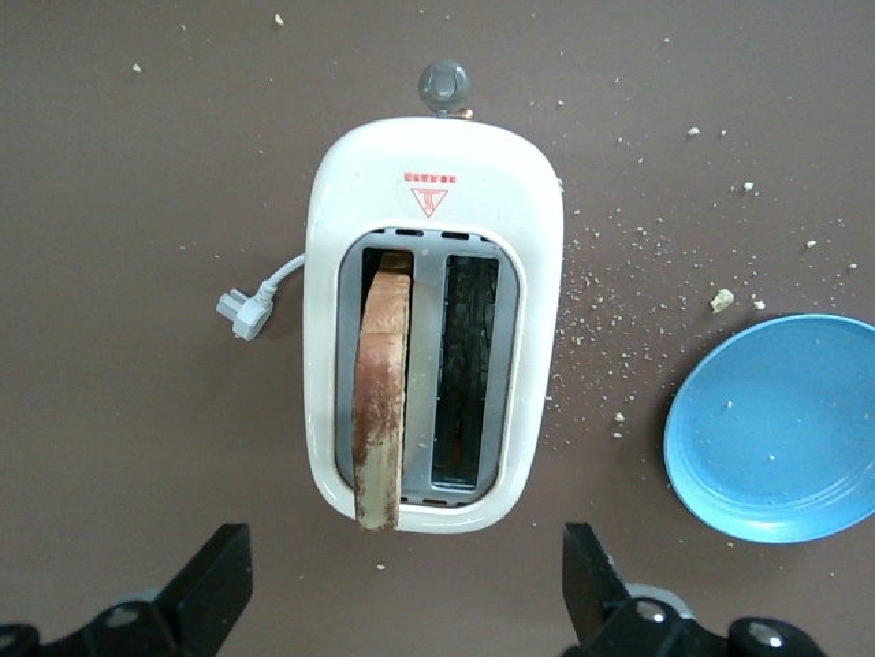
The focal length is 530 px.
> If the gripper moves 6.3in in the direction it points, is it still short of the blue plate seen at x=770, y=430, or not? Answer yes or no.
yes
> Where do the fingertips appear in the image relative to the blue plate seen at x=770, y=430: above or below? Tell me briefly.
In the image, the fingertips are below the blue plate seen at x=770, y=430.
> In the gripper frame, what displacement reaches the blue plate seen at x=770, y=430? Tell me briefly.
Move the gripper 0.279m to the right, 0.039m down and 0.264m forward.
